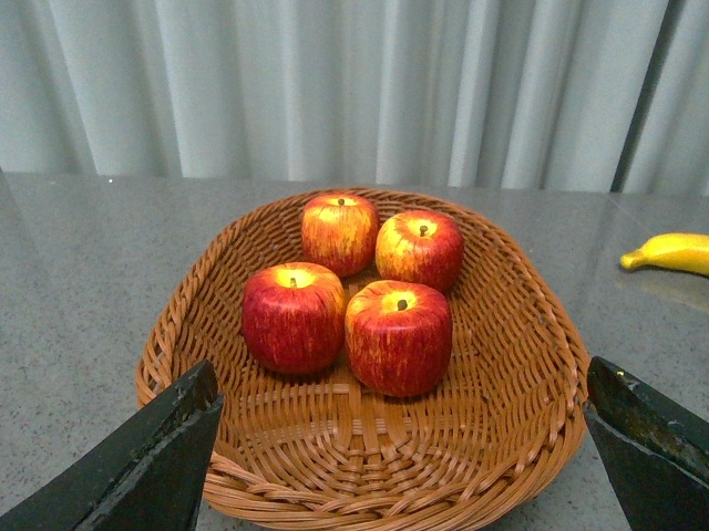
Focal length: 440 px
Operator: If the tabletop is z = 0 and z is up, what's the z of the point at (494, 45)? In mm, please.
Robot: 190 millimetres
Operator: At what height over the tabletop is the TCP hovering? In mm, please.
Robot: 151 millimetres
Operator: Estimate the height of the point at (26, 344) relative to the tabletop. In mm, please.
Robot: 0 millimetres
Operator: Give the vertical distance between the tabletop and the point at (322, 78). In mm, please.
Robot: 142 millimetres
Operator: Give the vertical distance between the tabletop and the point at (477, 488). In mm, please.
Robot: 70 millimetres
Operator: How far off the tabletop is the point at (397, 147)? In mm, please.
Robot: 52 millimetres
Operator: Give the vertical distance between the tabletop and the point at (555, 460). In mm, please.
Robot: 72 millimetres
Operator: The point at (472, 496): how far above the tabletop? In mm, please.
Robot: 69 millimetres
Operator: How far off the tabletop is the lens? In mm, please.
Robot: 220 millimetres
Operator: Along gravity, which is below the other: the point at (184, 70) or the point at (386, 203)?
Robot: The point at (386, 203)
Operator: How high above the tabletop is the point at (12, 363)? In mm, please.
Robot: 0 millimetres
